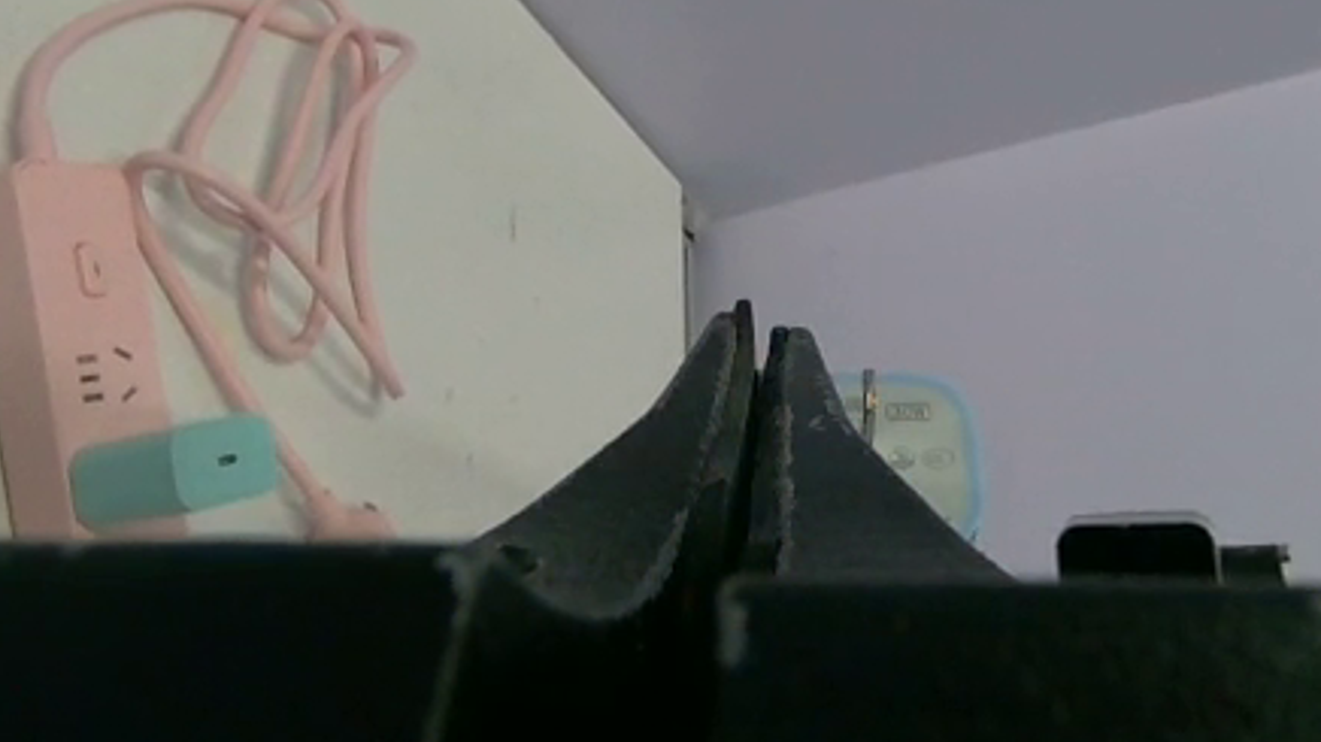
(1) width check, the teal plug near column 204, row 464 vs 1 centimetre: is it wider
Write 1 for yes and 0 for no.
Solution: 1
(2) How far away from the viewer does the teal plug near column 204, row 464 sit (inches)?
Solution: approximately 14.5 inches
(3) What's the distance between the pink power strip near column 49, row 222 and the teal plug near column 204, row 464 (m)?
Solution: approximately 0.097 metres
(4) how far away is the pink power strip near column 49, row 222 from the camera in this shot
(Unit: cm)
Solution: approximately 38.4 centimetres
